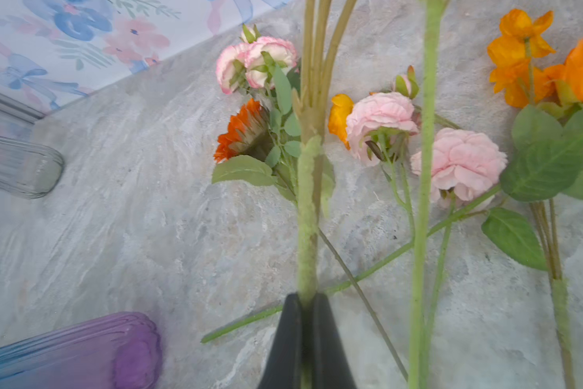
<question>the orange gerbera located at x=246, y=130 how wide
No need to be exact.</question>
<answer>38 mm.</answer>
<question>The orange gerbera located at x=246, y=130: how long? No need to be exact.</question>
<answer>82 mm.</answer>
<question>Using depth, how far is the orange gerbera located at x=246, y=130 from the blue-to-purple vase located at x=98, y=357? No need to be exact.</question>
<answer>283 mm.</answer>
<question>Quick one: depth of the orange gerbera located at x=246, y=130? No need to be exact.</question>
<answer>317 mm.</answer>
